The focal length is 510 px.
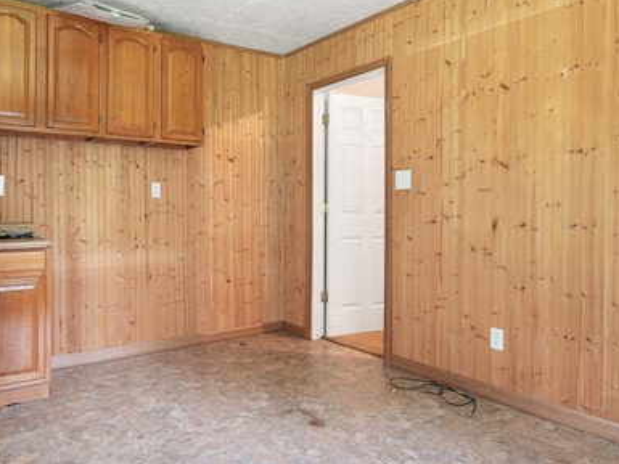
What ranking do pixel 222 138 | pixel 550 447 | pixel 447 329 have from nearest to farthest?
pixel 550 447
pixel 447 329
pixel 222 138

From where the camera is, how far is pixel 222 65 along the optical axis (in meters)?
4.23

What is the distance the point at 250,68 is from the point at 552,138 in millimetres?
2583

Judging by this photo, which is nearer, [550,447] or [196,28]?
[550,447]

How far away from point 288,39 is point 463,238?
2189 mm

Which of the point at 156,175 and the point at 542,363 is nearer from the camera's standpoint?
the point at 542,363

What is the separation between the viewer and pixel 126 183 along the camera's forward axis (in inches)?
148

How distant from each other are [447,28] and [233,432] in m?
2.71

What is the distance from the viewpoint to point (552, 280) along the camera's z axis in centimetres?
282

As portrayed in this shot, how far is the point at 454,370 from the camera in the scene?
328 cm

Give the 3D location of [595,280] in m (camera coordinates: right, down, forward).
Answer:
(1.39, 0.24, 2.66)

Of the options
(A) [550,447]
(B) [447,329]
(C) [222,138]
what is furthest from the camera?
(C) [222,138]

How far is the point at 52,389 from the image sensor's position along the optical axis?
117 inches

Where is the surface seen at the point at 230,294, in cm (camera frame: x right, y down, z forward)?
(-70, 54, 434)

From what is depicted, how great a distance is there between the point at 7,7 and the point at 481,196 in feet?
10.1

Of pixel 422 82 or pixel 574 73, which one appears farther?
pixel 422 82

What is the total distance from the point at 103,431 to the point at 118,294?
1.45 metres

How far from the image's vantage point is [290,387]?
10.4 ft

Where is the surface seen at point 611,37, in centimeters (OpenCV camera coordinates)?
(142, -93, 259)

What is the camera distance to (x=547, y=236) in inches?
112

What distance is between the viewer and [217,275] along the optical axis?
4.26 metres

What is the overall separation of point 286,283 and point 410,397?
1.81m

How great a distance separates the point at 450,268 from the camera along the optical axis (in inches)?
130
